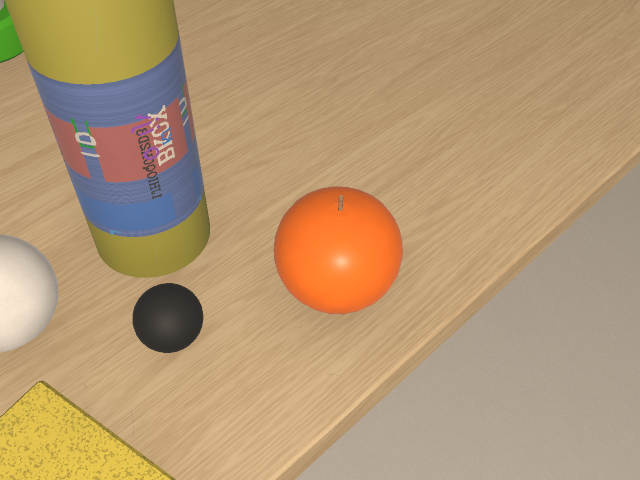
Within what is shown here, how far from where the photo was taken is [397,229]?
0.390m

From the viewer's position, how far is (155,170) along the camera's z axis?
367 millimetres

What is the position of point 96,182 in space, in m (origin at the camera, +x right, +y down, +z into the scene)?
(-0.122, -0.031, 0.367)

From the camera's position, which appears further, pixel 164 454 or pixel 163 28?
pixel 164 454

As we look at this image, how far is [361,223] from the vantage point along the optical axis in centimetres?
37.1

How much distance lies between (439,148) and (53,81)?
292mm

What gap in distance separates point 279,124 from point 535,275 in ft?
3.661

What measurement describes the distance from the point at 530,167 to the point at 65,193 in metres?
0.339

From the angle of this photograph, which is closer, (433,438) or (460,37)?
(460,37)

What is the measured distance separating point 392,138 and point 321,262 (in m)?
0.188

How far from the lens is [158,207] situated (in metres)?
0.387

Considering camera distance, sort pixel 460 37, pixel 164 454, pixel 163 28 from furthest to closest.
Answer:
1. pixel 460 37
2. pixel 164 454
3. pixel 163 28

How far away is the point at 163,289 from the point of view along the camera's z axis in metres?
0.377

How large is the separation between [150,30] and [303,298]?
16.4 centimetres

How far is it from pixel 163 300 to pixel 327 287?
0.297 feet

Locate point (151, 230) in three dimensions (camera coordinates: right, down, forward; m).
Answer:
(-0.100, -0.006, 0.398)

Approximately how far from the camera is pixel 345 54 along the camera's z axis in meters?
0.592

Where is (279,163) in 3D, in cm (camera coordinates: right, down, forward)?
(-3.0, -5.7, 50.1)

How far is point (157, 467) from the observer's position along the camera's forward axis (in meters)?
0.327

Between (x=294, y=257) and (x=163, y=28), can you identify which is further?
(x=294, y=257)

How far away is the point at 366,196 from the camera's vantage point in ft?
1.277

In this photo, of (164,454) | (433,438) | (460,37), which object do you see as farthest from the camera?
(433,438)

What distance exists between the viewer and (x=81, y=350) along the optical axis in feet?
1.296
